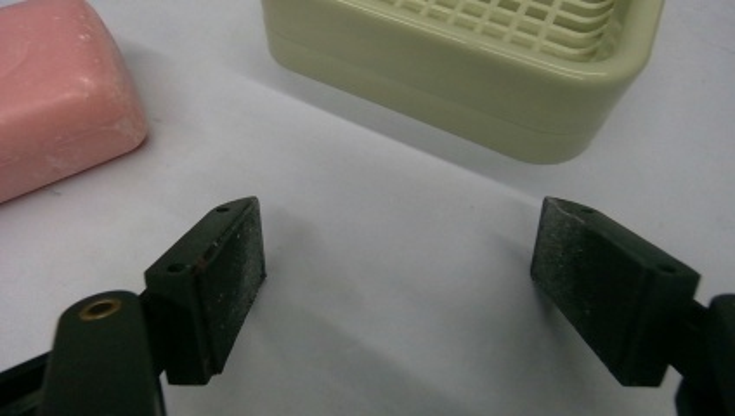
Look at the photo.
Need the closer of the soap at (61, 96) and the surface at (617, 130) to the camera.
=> soap at (61, 96)
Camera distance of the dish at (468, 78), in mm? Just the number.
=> 106
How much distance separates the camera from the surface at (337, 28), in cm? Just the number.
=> 11.3
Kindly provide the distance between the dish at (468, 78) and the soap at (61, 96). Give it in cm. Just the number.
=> 11.1
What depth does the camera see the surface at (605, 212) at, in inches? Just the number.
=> 4.5
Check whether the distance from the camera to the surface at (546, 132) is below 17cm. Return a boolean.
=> true
